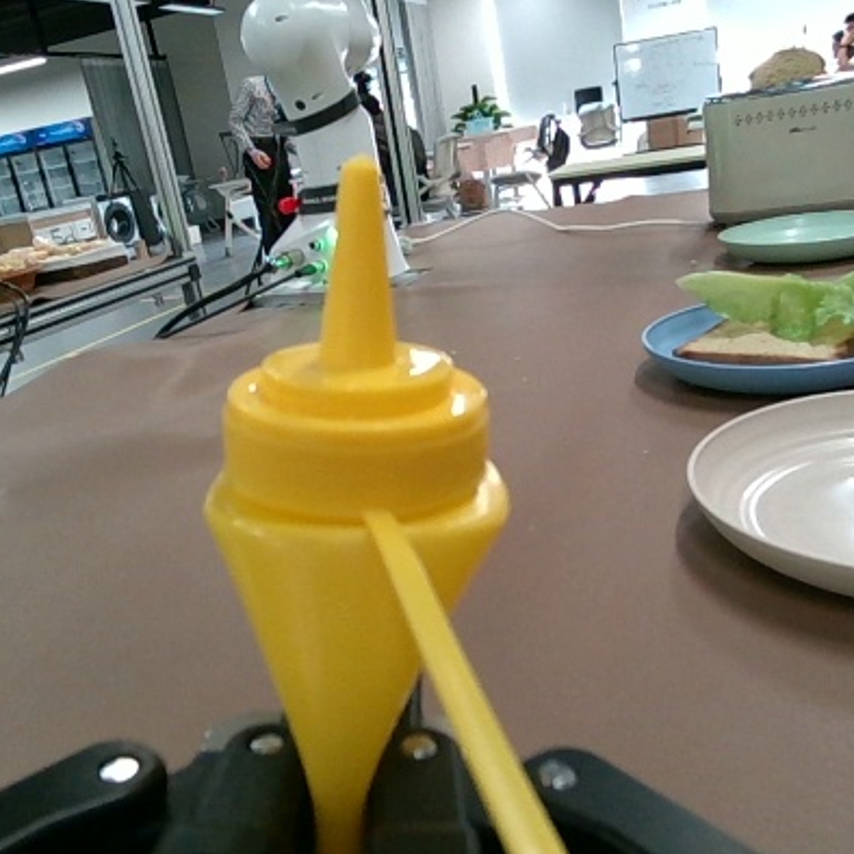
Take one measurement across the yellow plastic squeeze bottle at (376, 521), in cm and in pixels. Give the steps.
True span ≈ 4.0 cm
Endpoints: (229, 565), (502, 485)
Apparent span = √((502 − 229)² + (565 − 485)²) = 284 px
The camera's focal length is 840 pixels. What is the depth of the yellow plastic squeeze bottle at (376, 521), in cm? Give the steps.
Depth = focal length × true span / apparent span = 840 × 4.0 / 284 = 11.8 cm
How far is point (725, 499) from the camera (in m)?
0.401
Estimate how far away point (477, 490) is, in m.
0.119
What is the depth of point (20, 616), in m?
0.428
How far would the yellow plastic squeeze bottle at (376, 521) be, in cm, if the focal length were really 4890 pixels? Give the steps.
Depth = focal length × true span / apparent span = 4890 × 4.0 / 284 = 68.9 cm
